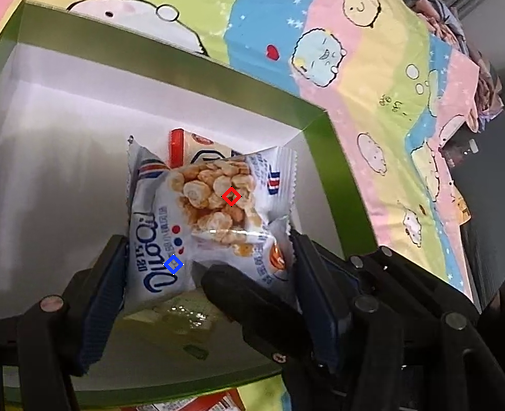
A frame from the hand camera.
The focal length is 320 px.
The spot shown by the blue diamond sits 98 millimetres from the camera.
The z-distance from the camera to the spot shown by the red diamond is 107 millimetres.
